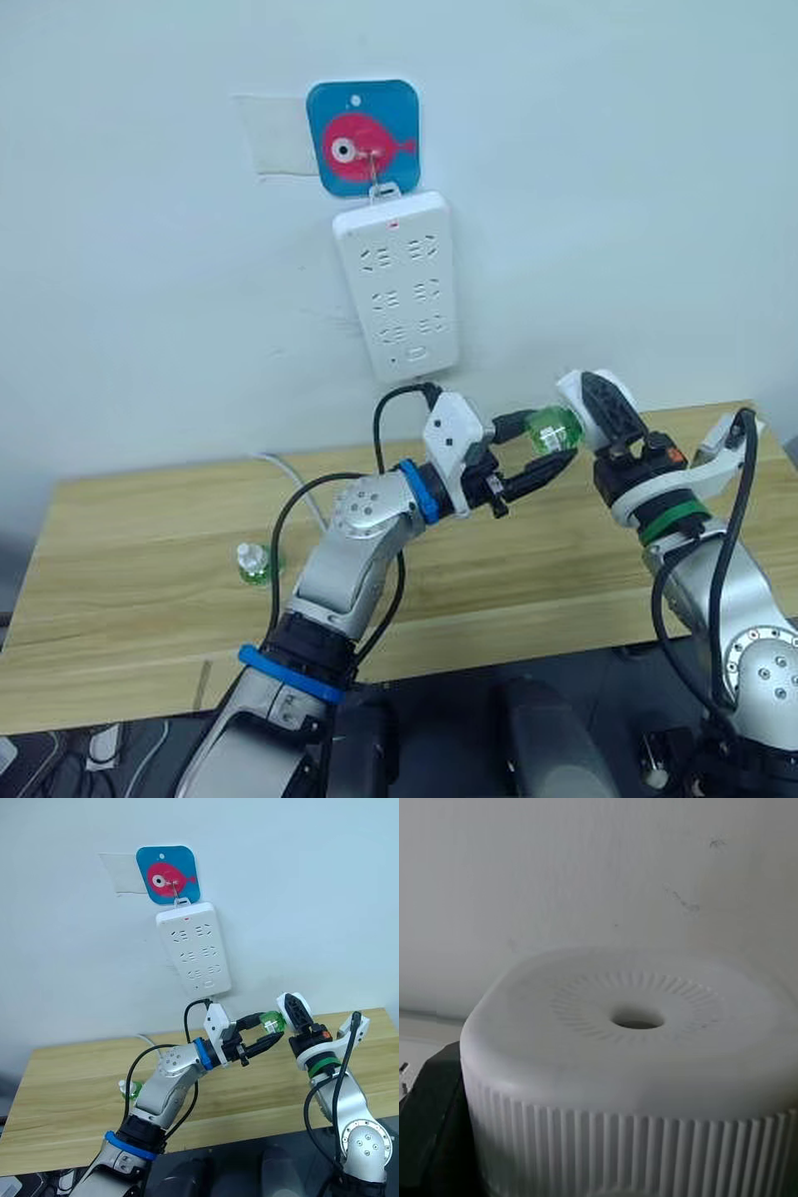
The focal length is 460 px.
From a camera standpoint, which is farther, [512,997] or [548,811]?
[548,811]

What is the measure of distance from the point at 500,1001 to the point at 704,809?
0.142m

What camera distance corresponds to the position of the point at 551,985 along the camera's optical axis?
0.272 feet

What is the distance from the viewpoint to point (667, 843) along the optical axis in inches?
7.45

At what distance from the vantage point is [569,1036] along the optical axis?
2.67 inches

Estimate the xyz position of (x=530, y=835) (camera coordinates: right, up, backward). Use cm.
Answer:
(-2.8, 6.7, -18.8)

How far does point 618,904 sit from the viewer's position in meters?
0.203

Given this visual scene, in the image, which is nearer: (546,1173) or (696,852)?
(546,1173)

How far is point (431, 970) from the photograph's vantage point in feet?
0.726

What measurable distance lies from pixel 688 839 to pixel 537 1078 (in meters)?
0.155

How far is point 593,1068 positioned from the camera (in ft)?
0.200

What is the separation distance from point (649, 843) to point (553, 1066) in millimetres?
149

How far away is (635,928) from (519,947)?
0.054 meters

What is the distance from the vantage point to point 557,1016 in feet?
0.239

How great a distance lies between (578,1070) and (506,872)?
15.4 centimetres

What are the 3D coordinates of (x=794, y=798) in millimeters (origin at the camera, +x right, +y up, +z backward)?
(76, 77, -179)

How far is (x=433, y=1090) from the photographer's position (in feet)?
0.228

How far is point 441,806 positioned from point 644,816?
8.1 cm

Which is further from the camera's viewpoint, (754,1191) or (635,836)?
(635,836)

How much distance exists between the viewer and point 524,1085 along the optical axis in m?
0.060

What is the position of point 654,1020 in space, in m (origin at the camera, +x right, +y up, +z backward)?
(0.009, -0.004, -0.079)
